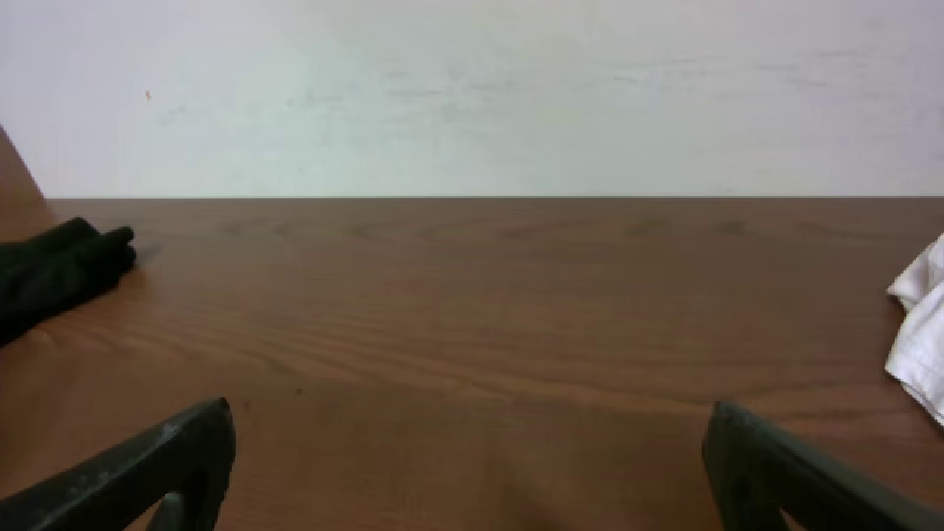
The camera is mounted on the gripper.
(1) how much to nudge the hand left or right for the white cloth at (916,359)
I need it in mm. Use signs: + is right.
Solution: 272
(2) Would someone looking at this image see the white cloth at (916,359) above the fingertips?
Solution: yes
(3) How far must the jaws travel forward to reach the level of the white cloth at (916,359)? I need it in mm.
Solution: 169
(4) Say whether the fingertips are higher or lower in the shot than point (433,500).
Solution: higher
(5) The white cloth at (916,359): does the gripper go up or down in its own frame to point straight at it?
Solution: down
